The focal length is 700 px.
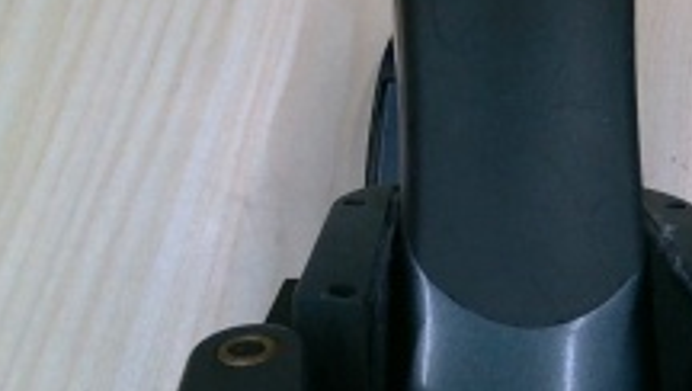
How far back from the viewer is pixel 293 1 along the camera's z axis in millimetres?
208

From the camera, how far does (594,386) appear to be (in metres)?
0.082

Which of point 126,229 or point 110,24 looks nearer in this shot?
point 126,229

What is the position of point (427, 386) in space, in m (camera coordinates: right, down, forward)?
(0.010, 0.024, 0.085)

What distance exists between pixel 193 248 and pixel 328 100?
5.2 centimetres

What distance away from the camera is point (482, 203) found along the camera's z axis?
0.091m

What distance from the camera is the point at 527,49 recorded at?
0.094m

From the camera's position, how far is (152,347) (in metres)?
0.171

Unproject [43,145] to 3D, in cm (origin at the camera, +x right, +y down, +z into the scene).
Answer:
(-7.7, -1.2, 19.6)

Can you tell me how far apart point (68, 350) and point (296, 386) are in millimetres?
120

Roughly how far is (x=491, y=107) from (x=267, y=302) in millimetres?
95

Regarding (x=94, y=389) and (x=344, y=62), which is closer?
(x=94, y=389)

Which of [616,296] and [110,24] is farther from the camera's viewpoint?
[110,24]

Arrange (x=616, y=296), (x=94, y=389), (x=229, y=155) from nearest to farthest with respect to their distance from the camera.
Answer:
(x=616, y=296) < (x=94, y=389) < (x=229, y=155)

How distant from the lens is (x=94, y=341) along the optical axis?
6.81 inches

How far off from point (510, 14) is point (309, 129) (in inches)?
3.97

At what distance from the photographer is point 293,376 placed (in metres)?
0.071

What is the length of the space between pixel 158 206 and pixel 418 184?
0.108m

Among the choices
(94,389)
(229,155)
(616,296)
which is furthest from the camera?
(229,155)

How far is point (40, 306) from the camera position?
0.178m

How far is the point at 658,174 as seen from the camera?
0.572 ft

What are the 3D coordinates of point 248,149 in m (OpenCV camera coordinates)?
(-0.024, -0.012, 0.190)
